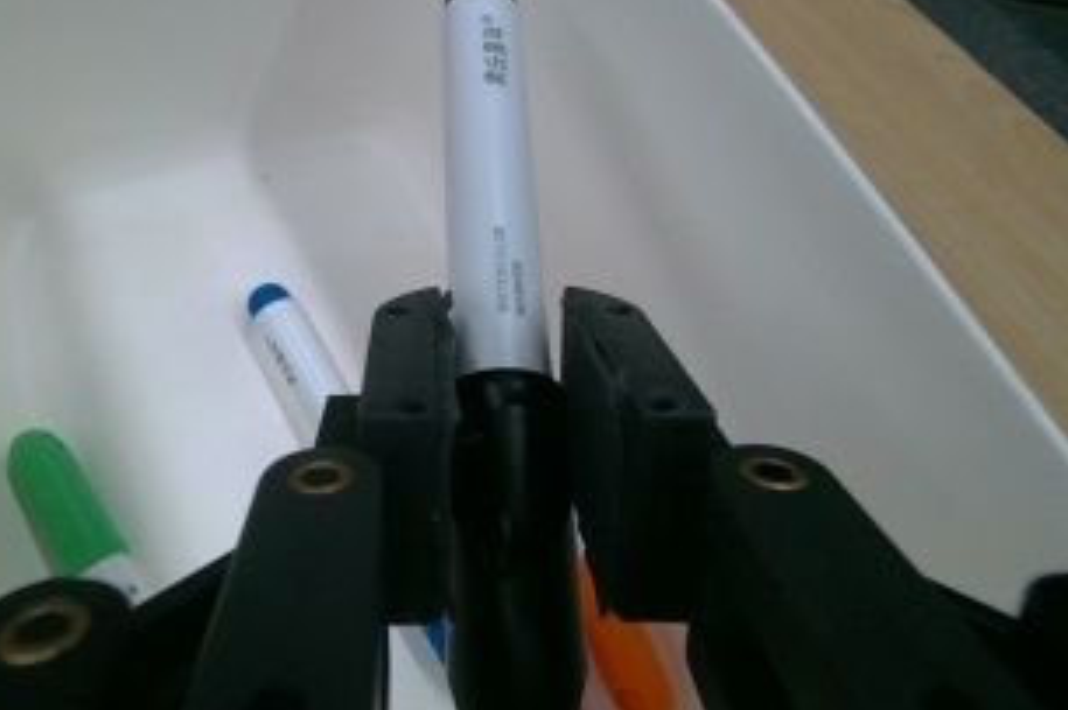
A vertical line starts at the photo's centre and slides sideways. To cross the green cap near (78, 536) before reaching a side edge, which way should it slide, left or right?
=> left
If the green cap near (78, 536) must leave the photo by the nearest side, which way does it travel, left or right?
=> left
